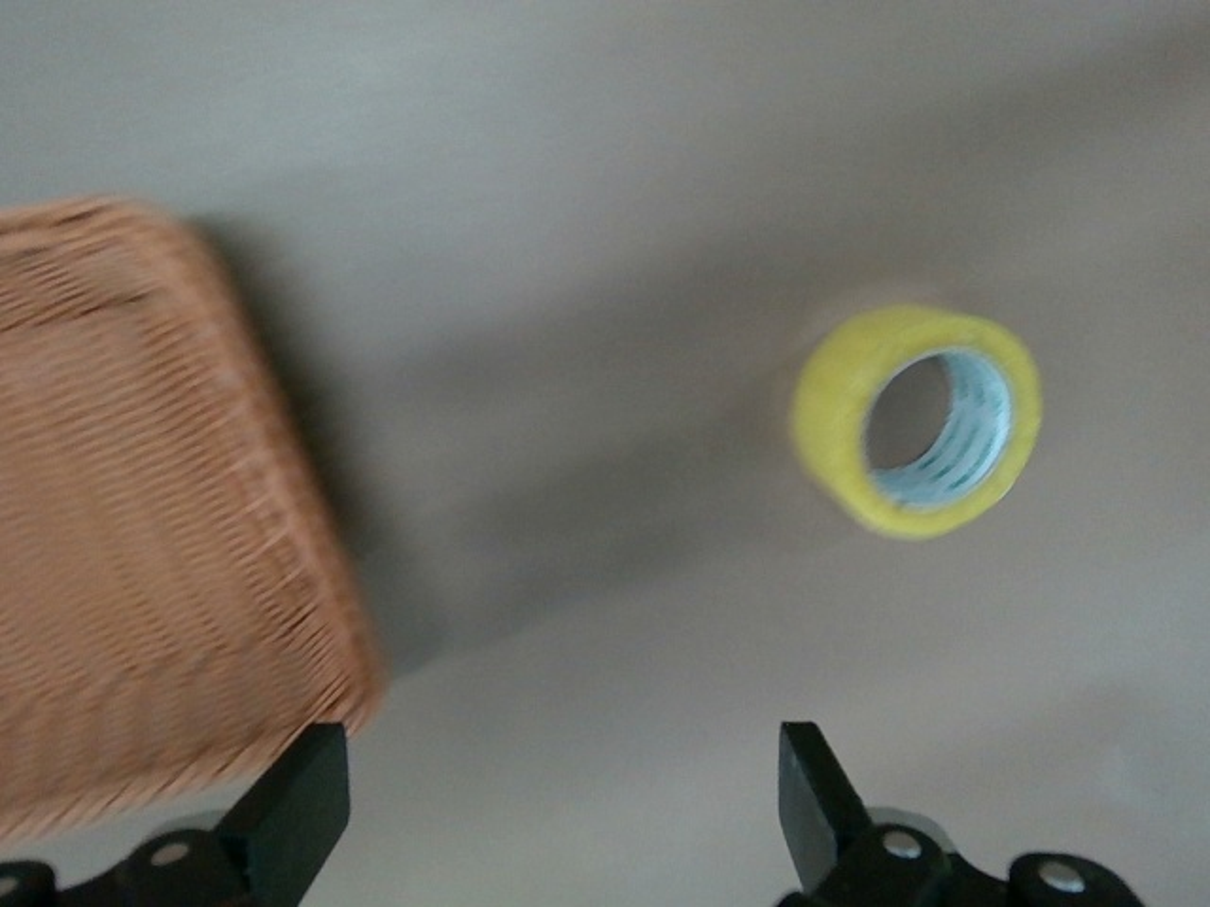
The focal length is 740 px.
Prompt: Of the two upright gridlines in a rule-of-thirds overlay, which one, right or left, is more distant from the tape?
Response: Left.

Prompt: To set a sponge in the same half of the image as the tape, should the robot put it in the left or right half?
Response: Right.

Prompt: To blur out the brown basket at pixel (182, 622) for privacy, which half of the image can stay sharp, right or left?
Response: Right.

